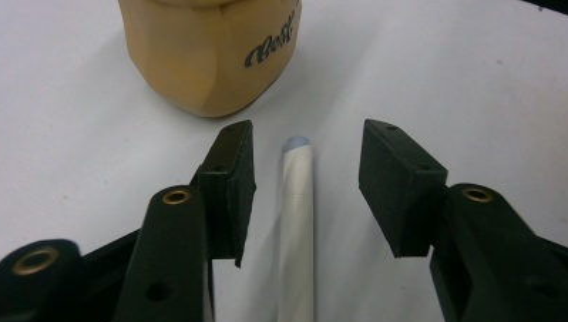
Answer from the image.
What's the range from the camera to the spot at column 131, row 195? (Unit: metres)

0.133

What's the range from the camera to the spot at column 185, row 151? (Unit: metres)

0.143

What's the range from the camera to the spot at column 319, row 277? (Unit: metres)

0.120

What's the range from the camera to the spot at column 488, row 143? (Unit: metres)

0.150

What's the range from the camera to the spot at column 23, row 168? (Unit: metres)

0.137

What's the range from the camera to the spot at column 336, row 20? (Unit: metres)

0.186

